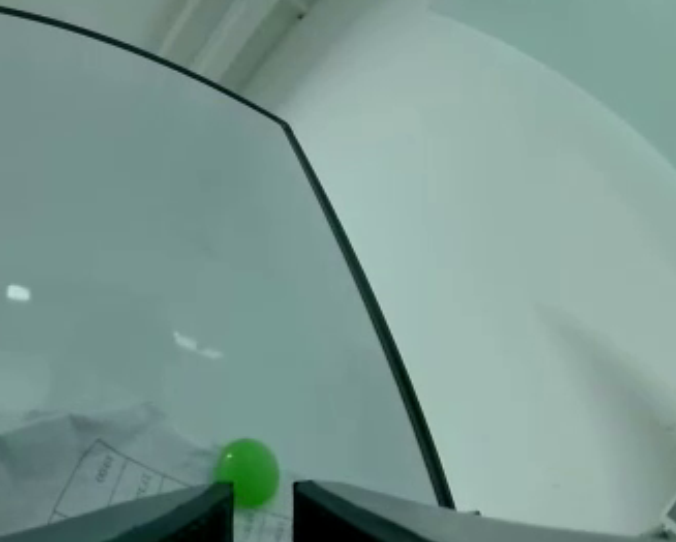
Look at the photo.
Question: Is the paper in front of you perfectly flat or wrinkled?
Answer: Wrinkled

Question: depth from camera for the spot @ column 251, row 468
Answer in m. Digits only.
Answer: 0.107

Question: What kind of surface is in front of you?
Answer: It is a smooth, glossy, pale surface with a dark edge.

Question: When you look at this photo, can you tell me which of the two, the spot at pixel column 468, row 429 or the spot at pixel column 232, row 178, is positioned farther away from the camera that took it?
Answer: spot at pixel column 468, row 429

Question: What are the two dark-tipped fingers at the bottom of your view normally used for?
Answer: Gripping and picking up objects

